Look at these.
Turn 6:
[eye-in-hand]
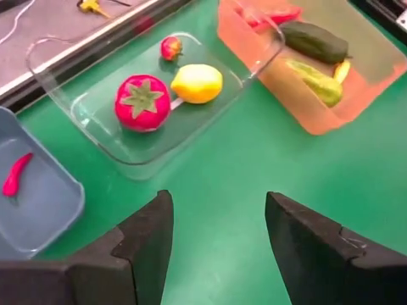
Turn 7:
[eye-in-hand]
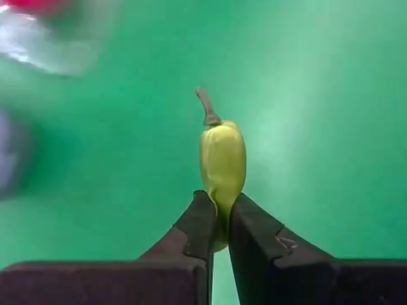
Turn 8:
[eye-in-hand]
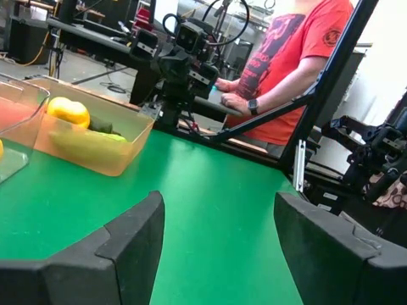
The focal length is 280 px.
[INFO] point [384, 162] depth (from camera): 757 mm
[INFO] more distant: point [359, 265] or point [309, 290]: point [309, 290]
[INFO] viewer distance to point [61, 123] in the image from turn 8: 419 mm
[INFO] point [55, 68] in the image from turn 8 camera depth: 1110 mm
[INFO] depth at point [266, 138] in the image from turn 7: 261 mm
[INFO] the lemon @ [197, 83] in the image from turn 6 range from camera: 352 mm
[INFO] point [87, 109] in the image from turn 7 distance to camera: 264 mm
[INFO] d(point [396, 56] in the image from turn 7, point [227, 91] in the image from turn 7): 162 mm
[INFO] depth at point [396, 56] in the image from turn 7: 261 mm
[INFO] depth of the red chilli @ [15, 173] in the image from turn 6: 301 mm
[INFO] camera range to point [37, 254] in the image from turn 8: 269 mm
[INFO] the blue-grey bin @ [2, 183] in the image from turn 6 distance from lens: 301 mm
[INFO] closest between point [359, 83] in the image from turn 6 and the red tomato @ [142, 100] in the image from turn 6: the red tomato @ [142, 100] in the image from turn 6
